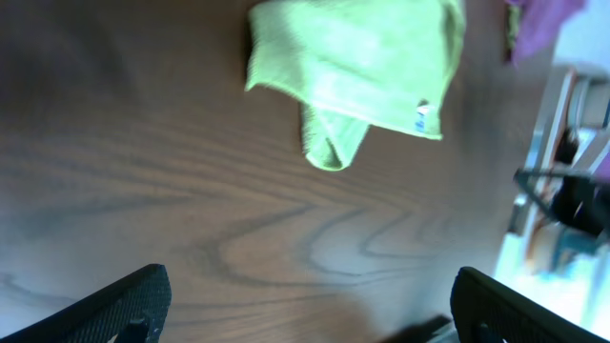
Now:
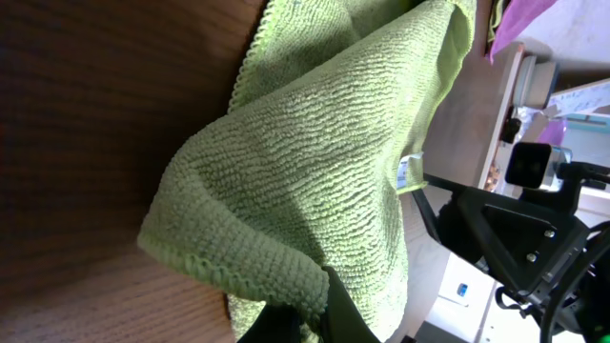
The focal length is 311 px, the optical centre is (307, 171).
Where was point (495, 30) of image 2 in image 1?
[515, 39]
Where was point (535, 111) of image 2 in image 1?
[593, 132]
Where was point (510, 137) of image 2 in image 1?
[567, 157]
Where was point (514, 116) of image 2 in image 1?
[570, 139]
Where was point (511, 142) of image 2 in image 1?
[569, 163]
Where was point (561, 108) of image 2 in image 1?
out of view
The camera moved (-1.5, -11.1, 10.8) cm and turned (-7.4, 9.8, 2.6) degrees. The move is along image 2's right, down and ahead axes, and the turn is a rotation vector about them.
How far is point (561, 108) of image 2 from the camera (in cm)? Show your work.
In image 1: out of view, so can't triangulate
Depth ≈ 133.2 cm
